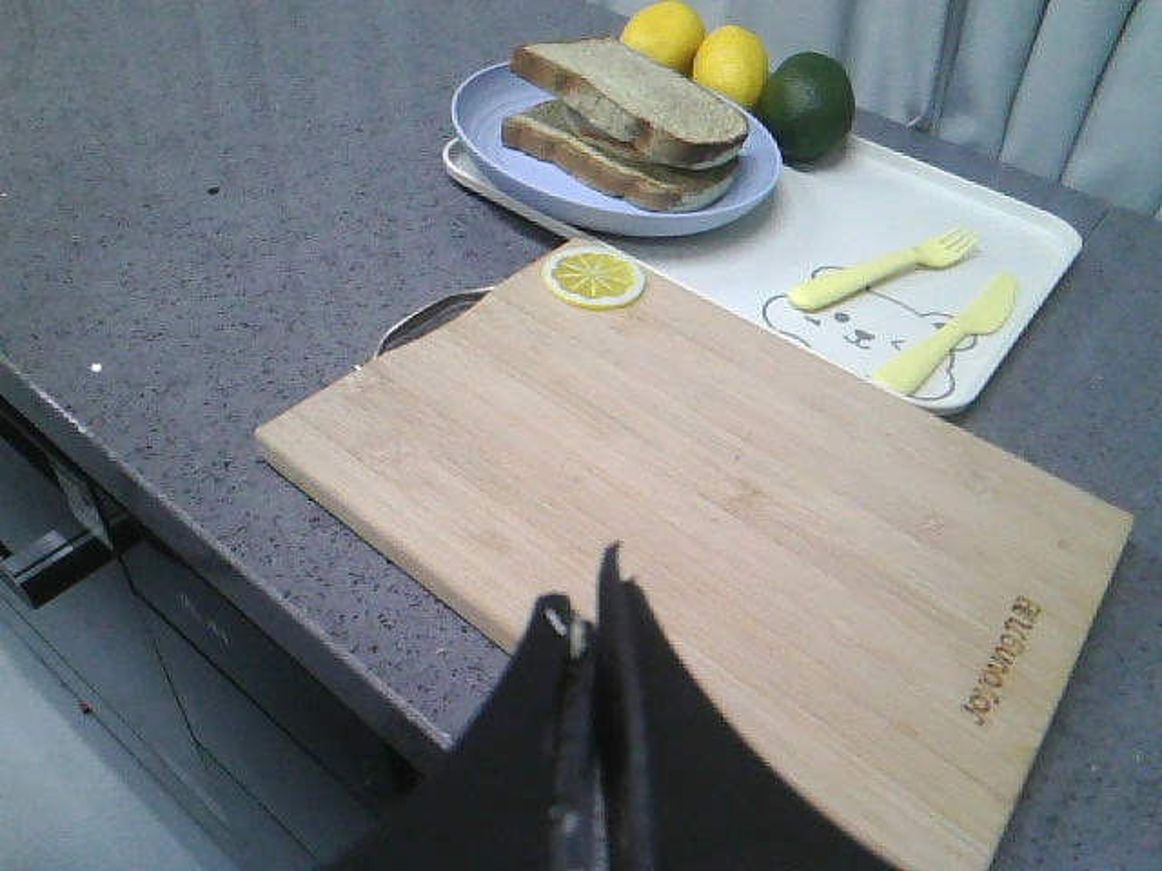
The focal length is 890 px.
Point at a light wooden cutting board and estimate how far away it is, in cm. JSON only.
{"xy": [877, 588], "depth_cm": 36.9}
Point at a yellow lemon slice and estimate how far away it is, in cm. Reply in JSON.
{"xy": [590, 276], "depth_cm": 50.3}
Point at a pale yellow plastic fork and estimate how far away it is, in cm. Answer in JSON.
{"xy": [950, 245], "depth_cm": 59.0}
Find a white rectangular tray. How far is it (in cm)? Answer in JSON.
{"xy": [874, 200], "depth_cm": 63.8}
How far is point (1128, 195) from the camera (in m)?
0.68
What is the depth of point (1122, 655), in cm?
37.9
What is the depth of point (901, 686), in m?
0.34
